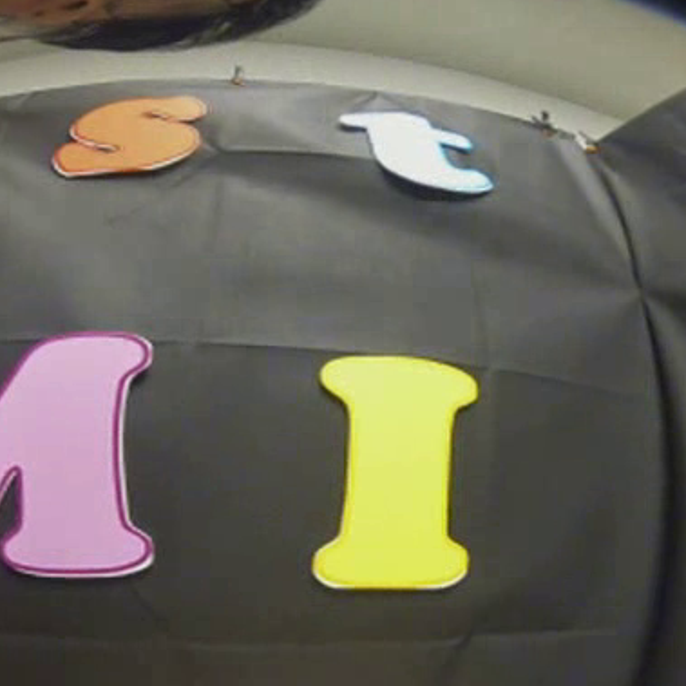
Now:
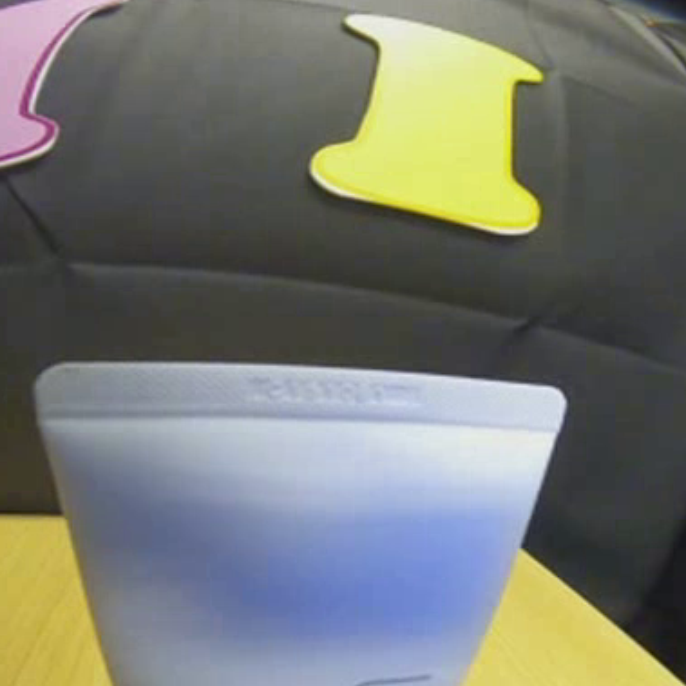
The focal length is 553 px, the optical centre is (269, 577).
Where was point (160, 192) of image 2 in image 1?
[225, 599]
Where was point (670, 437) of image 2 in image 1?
[606, 668]
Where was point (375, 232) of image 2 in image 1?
[362, 605]
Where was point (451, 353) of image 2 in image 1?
[419, 671]
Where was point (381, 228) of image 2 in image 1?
[365, 602]
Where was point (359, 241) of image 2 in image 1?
[353, 613]
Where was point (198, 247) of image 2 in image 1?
[254, 633]
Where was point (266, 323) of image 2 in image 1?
[301, 674]
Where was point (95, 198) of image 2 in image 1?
[185, 602]
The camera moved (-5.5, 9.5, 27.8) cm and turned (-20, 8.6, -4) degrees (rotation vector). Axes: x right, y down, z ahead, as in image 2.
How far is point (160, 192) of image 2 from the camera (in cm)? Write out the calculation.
Same point in image 1: (225, 599)
Lens distortion: too large to triangulate
Estimated depth ~ 24.4 cm
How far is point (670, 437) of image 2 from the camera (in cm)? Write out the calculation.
Same point in image 1: (606, 668)
Lens distortion: too large to triangulate
Estimated depth ~ 41.5 cm
